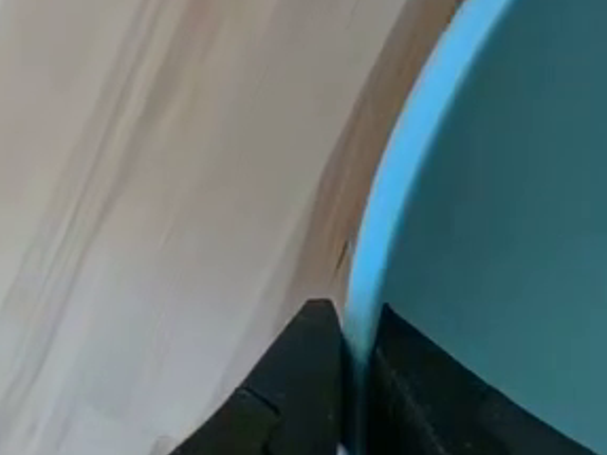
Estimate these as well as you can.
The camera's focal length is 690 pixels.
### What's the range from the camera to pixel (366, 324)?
~93 millimetres

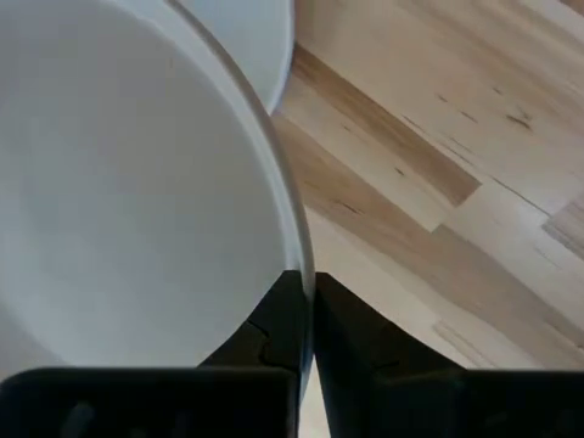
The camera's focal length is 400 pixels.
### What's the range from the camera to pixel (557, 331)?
~249 millimetres

